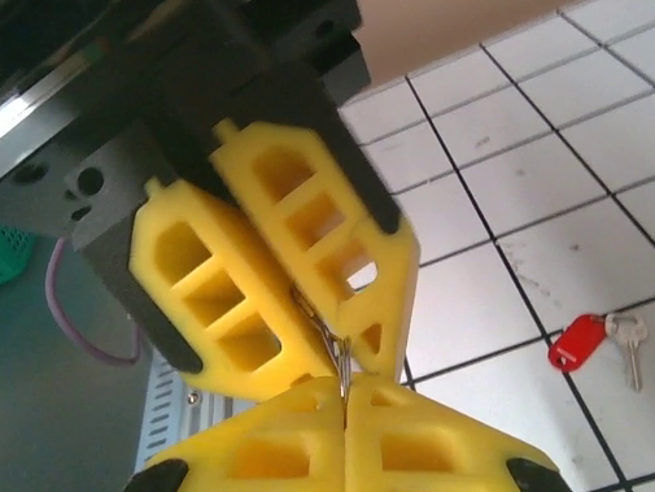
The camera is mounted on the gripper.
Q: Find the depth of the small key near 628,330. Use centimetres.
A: 33.6 cm.
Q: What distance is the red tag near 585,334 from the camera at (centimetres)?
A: 34.5 cm.
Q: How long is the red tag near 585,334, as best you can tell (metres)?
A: 0.048 m.
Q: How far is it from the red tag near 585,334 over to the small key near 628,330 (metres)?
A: 0.026 m.
